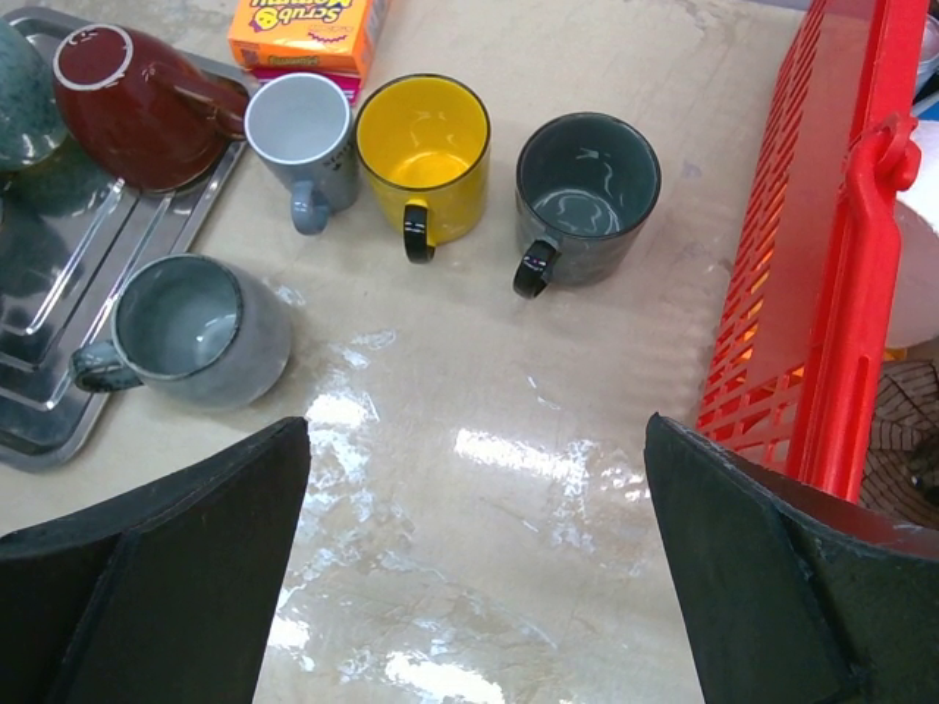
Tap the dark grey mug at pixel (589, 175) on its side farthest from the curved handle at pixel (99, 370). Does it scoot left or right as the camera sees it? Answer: left
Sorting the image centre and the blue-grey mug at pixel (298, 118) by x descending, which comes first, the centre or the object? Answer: the centre
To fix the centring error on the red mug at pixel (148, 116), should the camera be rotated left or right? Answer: left
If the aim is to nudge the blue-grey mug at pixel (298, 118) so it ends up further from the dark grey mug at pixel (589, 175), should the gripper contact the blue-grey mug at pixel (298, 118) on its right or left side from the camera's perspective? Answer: right
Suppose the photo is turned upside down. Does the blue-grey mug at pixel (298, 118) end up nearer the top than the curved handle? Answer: no
